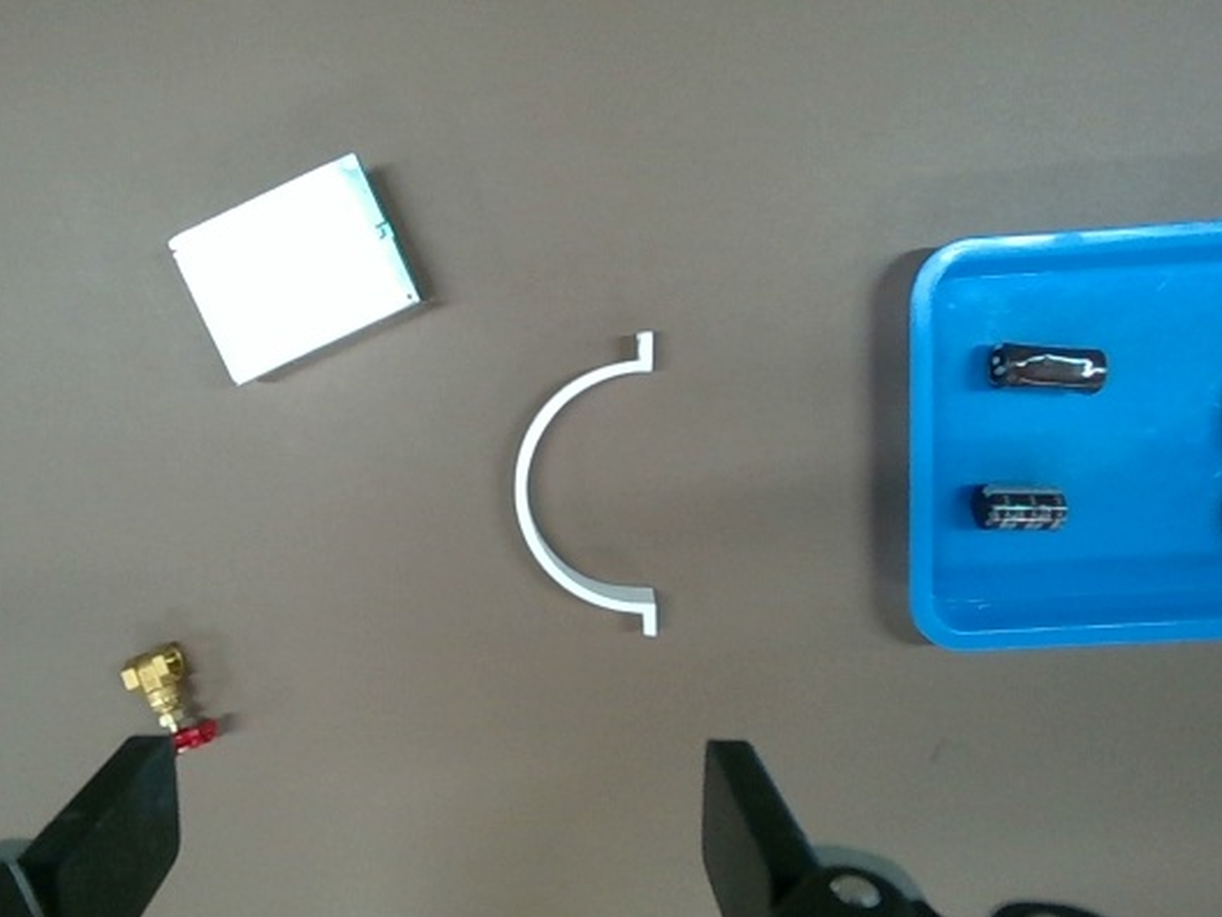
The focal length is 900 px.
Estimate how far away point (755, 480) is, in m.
0.602
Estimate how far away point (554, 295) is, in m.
0.589
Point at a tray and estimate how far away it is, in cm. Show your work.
Location: (1132, 568)
Opposite edges: (1069, 232), (1069, 644)
Size in the image = 644 - 232 = 412 px
Actual size ≈ 26.2 cm
Depth = focal length × actual size / size in the image = 900 × 26.2 / 412 = 57.2 cm
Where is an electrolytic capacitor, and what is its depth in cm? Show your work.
Location: (1000, 508)
Opposite edges: (973, 507), (1065, 507)
Size in the image = 1065 - 973 = 92 px
Actual size ≈ 5.6 cm
Depth = focal length × actual size / size in the image = 900 × 5.6 / 92 = 54.8 cm
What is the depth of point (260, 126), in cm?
58.1
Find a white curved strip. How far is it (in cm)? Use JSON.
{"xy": [630, 600], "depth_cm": 59.6}
